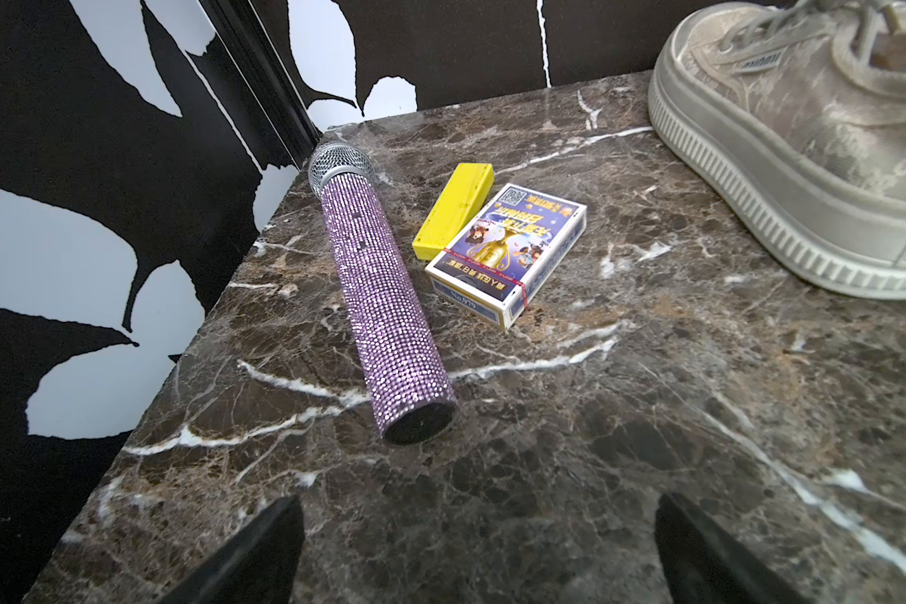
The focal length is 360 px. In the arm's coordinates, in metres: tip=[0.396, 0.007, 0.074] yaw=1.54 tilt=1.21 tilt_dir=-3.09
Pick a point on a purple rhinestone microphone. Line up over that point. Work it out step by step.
Purple rhinestone microphone: at (381, 290)
Going straight down, the gripper lands at: (503, 555)
Gap right in the image ≈ -0.052 m
Gap up in the image ≈ 0.104 m
Image right, in the arm's axes = (cos(yaw), sin(yaw)) = (cos(1.54), sin(1.54)) = (0.031, 1.000)
Image up, in the arm's axes = (-sin(yaw), cos(yaw)) = (-1.000, 0.031)
Move = gap right × image right + gap up × image up = -0.052 × (0.031, 1.000) + 0.104 × (-1.000, 0.031) = (-0.106, -0.049) m
Goal = tip + move = (0.396, 0.007) + (-0.106, -0.049) = (0.290, -0.042) m
Length of the move = √((-0.106)² + (-0.049)²) = 0.117 m
Lined up before the move (within 0.02 m)? 0.117 ≥ 0.02, so no
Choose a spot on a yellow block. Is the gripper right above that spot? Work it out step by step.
Yellow block: at (455, 211)
Going straight down, the gripper lands at: (503, 555)
Gap right in the image ≈ -0.020 m
Gap up in the image ≈ 0.187 m
Image right, in the arm's axes = (cos(yaw), sin(yaw)) = (cos(1.54), sin(1.54)) = (0.031, 1.000)
Image up, in the arm's axes = (-sin(yaw), cos(yaw)) = (-1.000, 0.031)
Move = gap right × image right + gap up × image up = -0.020 × (0.031, 1.000) + 0.187 × (-1.000, 0.031) = (-0.188, -0.014) m
Goal = tip + move = (0.396, 0.007) + (-0.188, -0.014) = (0.208, -0.007) m
Length of the move = √((-0.188)² + (-0.014)²) = 0.189 m
Lined up (within 0.02 m)? 0.189 ≥ 0.02, so no
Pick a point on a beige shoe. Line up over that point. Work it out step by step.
Beige shoe: at (834, 140)
Going straight down, the gripper lands at: (503, 555)
Gap right in the image ≈ 0.161 m
Gap up in the image ≈ 0.129 m
Image right, in the arm's axes = (cos(yaw), sin(yaw)) = (cos(1.54), sin(1.54)) = (0.031, 1.000)
Image up, in the arm's axes = (-sin(yaw), cos(yaw)) = (-1.000, 0.031)
Move = gap right × image right + gap up × image up = 0.161 × (0.031, 1.000) + 0.129 × (-1.000, 0.031) = (-0.124, 0.165) m
Goal = tip + move = (0.396, 0.007) + (-0.124, 0.165) = (0.272, 0.172) m
Length of the move = √((-0.124)² + 0.165²) = 0.206 m
Lined up before the move (within 0.02 m)? 0.206 ≥ 0.02, so no
